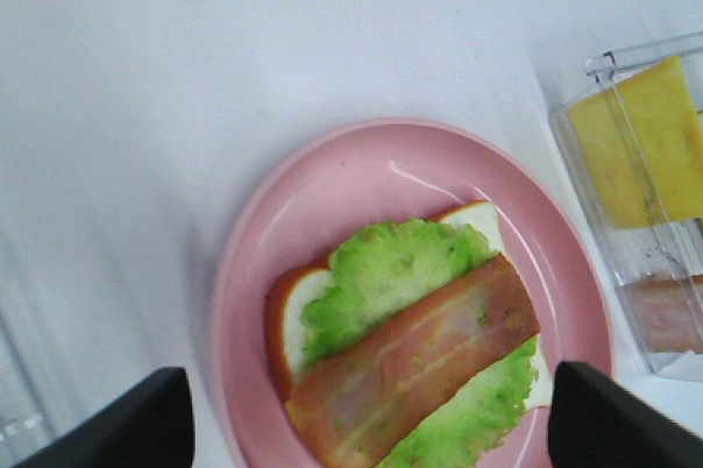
**Question:** How much further along its pointing direction must the tool tip go to reach the level of the yellow cheese slice at (658,104)?
**Answer:** 20.1 cm

**Question:** How much further along its pointing direction must the tool tip go to reach the level of the bacon at (366,396)?
**Answer:** 9.5 cm

**Question:** How much further along its pointing direction must the tool tip go to reach the level of the plate at (370,171)?
**Answer:** 17.4 cm

**Question:** Relative to where the hand is now, is the yellow cheese slice at (658,104) left or right?
**Answer:** right

**Question:** Tell me the horizontal and vertical moves to align the end effector with the plate at (370,171).
**Answer:** 0.3 cm right; 1.1 cm up

**Question:** Homework: in the wrist camera image, how far above or below the gripper axis is the yellow cheese slice at (658,104)?
**Answer:** 3.9 cm up

